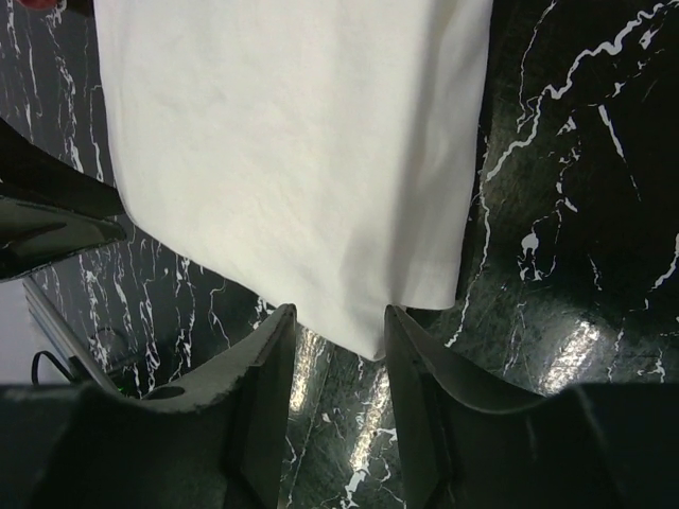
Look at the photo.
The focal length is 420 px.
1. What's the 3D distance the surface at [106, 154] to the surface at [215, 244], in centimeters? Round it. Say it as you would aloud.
Twenty-two centimetres
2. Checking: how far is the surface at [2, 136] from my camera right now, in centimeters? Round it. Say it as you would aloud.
Twenty-eight centimetres
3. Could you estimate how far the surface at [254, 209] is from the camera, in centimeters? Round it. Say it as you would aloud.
Nineteen centimetres
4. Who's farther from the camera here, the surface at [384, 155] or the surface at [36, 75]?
The surface at [36, 75]
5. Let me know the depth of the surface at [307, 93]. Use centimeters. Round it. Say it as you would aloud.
Sixteen centimetres
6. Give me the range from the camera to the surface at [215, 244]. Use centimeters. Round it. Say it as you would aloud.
Twenty-two centimetres
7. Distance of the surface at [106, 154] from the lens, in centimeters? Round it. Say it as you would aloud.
Thirty-seven centimetres
